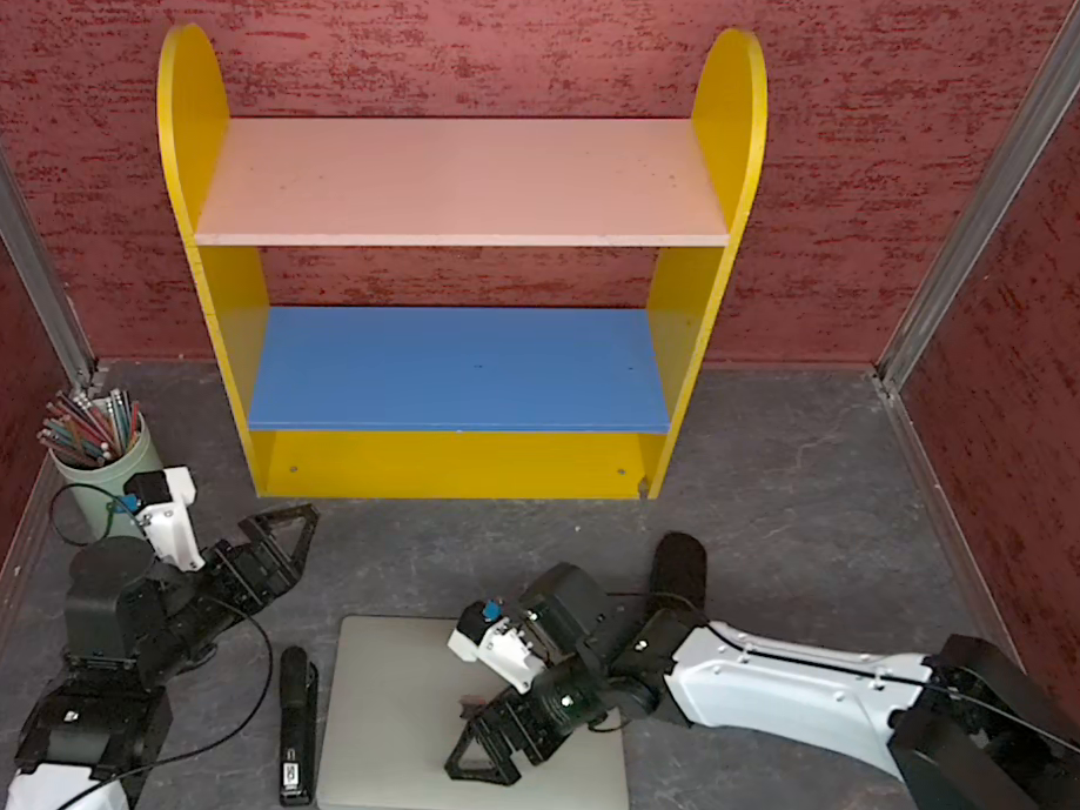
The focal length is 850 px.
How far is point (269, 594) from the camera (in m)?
0.680
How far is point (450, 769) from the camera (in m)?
0.780
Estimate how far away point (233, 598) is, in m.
0.685
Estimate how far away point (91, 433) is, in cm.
98.3
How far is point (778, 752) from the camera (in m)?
0.884
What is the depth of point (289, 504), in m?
1.079
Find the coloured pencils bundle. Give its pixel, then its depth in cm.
(93, 429), 98.5 cm
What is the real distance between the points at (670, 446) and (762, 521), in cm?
17.7
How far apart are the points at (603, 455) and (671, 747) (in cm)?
38.4
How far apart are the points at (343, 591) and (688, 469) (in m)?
0.478
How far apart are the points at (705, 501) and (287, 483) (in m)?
0.538
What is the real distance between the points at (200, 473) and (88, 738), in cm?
58.5
